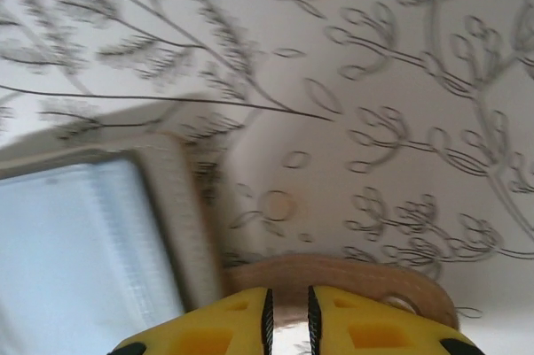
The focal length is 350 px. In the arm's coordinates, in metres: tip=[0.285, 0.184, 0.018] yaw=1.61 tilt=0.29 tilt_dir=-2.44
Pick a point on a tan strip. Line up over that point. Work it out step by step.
Tan strip: at (288, 273)
Where the gripper would land: (293, 294)
Offset right in the picture: about -0.001 m
Offset up in the picture: about 0.007 m
Picture right, in the arm's axes = (cos(yaw), sin(yaw)) = (cos(1.61), sin(1.61)) = (-0.039, 0.999)
Picture up, in the arm's axes = (-sin(yaw), cos(yaw)) = (-0.999, -0.039)
Move = offset right * picture right + offset up * picture up = -0.001 * (-0.039, 0.999) + 0.007 * (-0.999, -0.039) = (-0.007, -0.001) m
Target = tip + move = (0.285, 0.184) + (-0.007, -0.001) = (0.278, 0.183) m
Length of the move = sqrt((-0.007)^2 + (-0.001)^2) = 0.007 m
Lined up already (within 0.02 m)? 0.007 < 0.02, so yes
